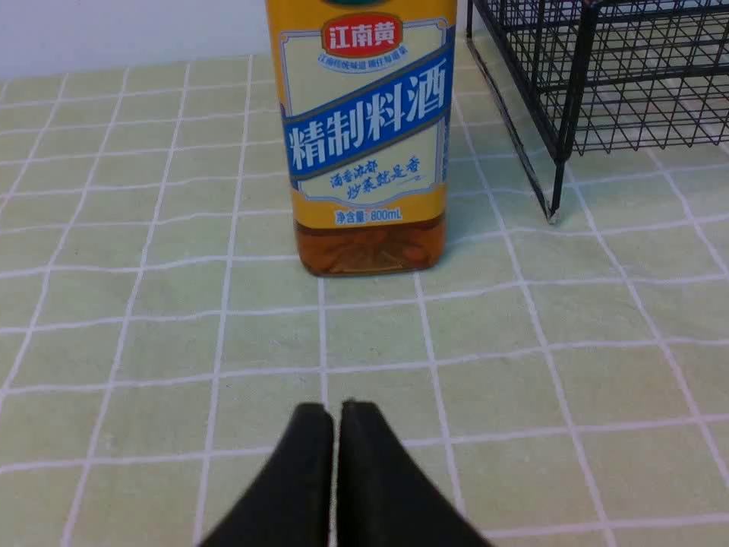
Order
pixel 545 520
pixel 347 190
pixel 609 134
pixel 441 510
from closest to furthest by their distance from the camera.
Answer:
pixel 441 510
pixel 545 520
pixel 347 190
pixel 609 134

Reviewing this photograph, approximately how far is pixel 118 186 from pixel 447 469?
0.919 feet

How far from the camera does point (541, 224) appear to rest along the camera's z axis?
38.5 cm

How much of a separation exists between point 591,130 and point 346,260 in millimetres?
204

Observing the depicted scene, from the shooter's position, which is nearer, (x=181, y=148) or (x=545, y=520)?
(x=545, y=520)

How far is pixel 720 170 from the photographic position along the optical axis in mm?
414

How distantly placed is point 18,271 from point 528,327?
0.892 feet

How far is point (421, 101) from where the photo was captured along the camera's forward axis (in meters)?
0.30

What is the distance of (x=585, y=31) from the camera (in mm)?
300

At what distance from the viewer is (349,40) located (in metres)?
0.28

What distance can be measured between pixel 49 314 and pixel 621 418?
274mm

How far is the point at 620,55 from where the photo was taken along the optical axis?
1.718ft

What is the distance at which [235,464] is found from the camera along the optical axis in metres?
0.27

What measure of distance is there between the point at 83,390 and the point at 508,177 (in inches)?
10.52

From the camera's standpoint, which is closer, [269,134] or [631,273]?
[631,273]

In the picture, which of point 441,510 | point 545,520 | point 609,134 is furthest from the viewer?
point 609,134

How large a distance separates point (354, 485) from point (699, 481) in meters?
0.22

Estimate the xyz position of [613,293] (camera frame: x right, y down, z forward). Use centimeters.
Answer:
(12.0, 1.0, 34.1)

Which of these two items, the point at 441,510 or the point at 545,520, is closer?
the point at 441,510

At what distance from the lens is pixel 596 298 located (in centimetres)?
33.9

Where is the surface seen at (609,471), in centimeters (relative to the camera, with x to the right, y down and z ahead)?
(9.3, 7.5, 26.8)

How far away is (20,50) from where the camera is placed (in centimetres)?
54.2

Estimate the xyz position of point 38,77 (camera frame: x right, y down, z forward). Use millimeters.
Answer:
(-271, -163, 558)
